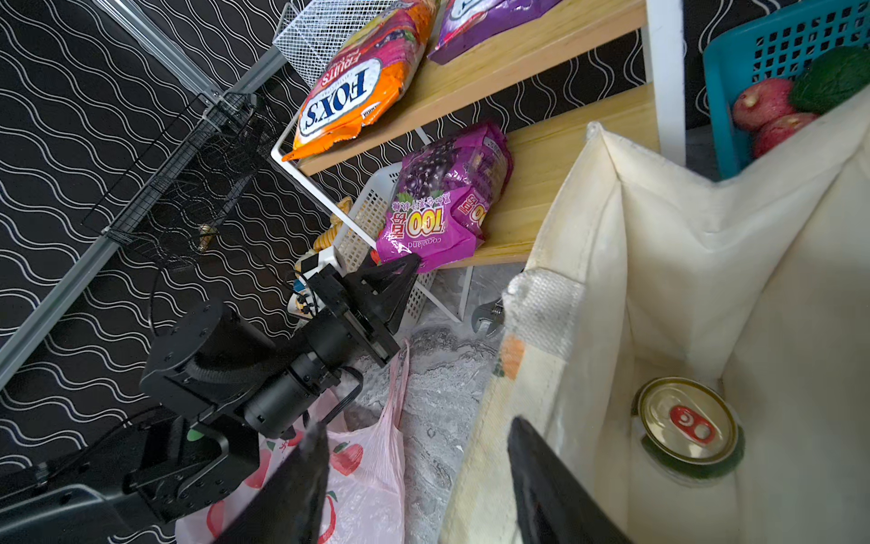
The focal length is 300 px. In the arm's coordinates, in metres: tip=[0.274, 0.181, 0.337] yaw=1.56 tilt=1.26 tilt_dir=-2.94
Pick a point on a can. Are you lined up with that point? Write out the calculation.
Can: pixel (687, 427)
Going straight down, the gripper lands at: (492, 470)
Gap right in the image ≈ 0.093 m
Gap up in the image ≈ 0.036 m
Image right, in the arm's axes = (cos(yaw), sin(yaw)) = (cos(1.56), sin(1.56)) = (0.011, 1.000)
Image up, in the arm's axes = (-sin(yaw), cos(yaw)) = (-1.000, 0.011)
Move = gap right × image right + gap up × image up = 0.093 × (0.011, 1.000) + 0.036 × (-1.000, 0.011) = (-0.035, 0.093) m
Goal = tip + move = (0.274, 0.181) + (-0.035, 0.093) = (0.239, 0.274) m
Distance to move = √((-0.035)² + 0.093²) = 0.099 m
Lined up (within 0.02 m)? 0.099 ≥ 0.02, so no
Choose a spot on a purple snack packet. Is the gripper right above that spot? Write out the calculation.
Purple snack packet: pixel (454, 176)
Going straight down, the gripper lands at: (492, 470)
Gap right in the image ≈ -0.005 m
Gap up in the image ≈ 0.241 m
Image right, in the arm's axes = (cos(yaw), sin(yaw)) = (cos(1.56), sin(1.56)) = (0.011, 1.000)
Image up, in the arm's axes = (-sin(yaw), cos(yaw)) = (-1.000, 0.011)
Move = gap right × image right + gap up × image up = -0.005 × (0.011, 1.000) + 0.241 × (-1.000, 0.011) = (-0.241, -0.002) m
Goal = tip + move = (0.274, 0.181) + (-0.241, -0.002) = (0.033, 0.179) m
Distance to move = √((-0.241)² + (-0.002)²) = 0.241 m
Lined up (within 0.02 m)? 0.241 ≥ 0.02, so no
